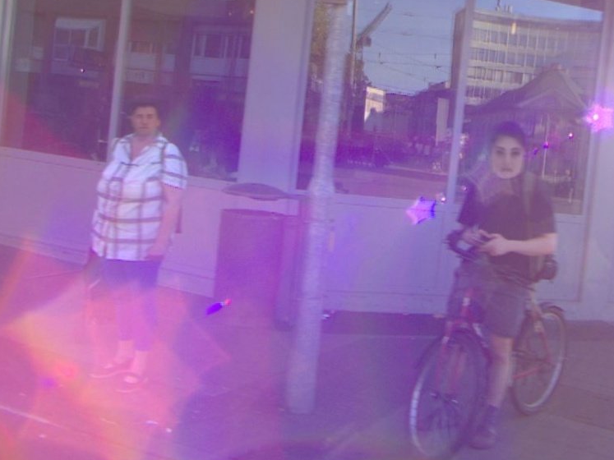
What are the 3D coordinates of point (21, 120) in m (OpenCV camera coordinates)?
(-2.76, -1.08, 8.89)

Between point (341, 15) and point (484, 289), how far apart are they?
1636mm

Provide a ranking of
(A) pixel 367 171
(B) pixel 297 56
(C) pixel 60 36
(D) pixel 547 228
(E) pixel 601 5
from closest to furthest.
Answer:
1. (D) pixel 547 228
2. (B) pixel 297 56
3. (E) pixel 601 5
4. (A) pixel 367 171
5. (C) pixel 60 36

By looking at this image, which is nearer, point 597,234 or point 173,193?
point 173,193

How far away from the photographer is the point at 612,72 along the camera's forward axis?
288 inches

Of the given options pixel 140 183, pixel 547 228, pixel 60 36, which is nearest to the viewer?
pixel 547 228

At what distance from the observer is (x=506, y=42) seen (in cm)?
1350

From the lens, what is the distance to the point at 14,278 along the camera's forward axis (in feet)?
24.4

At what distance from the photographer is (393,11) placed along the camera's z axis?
40.1 feet

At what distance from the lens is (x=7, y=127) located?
8764mm

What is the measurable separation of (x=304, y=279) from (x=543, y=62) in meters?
11.4

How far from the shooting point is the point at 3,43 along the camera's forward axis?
859 cm

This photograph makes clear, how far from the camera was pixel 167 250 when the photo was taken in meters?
4.86

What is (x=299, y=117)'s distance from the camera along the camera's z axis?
6.86 meters

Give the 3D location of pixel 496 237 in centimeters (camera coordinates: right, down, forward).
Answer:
(101, 5, 423)

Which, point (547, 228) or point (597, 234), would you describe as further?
point (597, 234)

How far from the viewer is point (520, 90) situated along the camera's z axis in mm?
14906

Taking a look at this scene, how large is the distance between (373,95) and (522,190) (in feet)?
36.8

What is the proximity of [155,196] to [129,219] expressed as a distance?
0.18 meters

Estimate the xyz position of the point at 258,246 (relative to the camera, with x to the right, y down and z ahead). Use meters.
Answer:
(-0.23, 0.08, 4.43)

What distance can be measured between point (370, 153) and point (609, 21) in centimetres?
573

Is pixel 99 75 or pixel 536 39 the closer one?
pixel 536 39

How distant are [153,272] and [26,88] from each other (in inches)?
185
